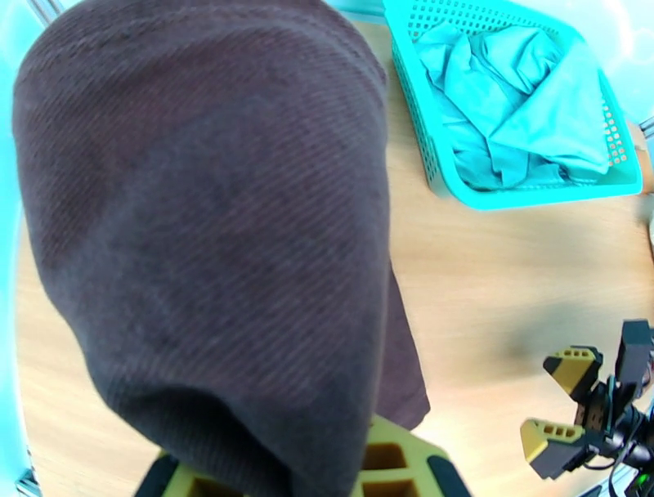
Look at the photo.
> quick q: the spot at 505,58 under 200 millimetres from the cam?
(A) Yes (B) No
(B)
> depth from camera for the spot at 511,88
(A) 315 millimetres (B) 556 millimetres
(A)
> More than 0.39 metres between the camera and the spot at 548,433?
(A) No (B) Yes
(A)
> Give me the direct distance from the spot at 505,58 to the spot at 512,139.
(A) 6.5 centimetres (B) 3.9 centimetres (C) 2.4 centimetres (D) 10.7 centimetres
(D)
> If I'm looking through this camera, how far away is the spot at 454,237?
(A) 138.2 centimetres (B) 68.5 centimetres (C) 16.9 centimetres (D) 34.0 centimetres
(D)
